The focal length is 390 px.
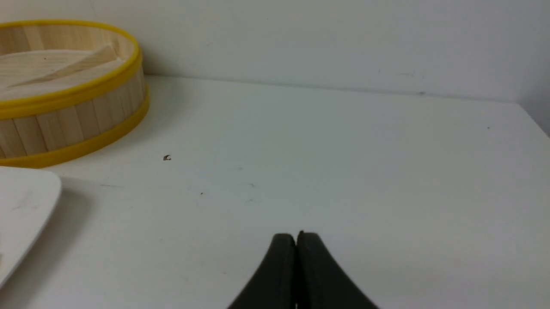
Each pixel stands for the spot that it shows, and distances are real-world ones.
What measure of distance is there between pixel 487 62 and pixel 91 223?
0.486 m

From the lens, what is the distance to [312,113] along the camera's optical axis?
478 millimetres

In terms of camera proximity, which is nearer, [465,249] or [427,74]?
[465,249]

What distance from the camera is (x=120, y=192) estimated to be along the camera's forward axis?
35.3 centimetres

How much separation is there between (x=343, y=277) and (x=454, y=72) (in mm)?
494

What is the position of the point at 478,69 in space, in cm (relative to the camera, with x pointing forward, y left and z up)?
(50.5, -25.2, 11.9)

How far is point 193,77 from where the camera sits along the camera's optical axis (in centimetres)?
54.9

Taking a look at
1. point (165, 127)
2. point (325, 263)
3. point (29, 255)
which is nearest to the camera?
point (325, 263)

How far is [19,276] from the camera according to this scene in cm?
27.8

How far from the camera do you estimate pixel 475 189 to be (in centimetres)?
37.3

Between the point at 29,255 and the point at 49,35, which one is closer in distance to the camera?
the point at 29,255

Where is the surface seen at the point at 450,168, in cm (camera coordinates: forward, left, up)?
(39.9, -17.0, -0.7)

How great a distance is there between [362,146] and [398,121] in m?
0.076

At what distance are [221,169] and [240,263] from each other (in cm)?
11.8

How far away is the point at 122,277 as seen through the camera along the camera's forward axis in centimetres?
28.1

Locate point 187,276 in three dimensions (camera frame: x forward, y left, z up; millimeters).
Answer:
(283, 69, -83)

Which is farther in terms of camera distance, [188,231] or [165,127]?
[165,127]

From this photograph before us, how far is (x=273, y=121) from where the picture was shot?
1.511 feet

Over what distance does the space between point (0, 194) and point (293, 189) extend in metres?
0.249

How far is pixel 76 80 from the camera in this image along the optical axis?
0.459m

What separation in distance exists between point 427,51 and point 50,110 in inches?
16.94

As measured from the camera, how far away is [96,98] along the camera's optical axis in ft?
1.252

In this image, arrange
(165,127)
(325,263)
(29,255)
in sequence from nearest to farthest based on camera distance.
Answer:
(325,263) < (29,255) < (165,127)
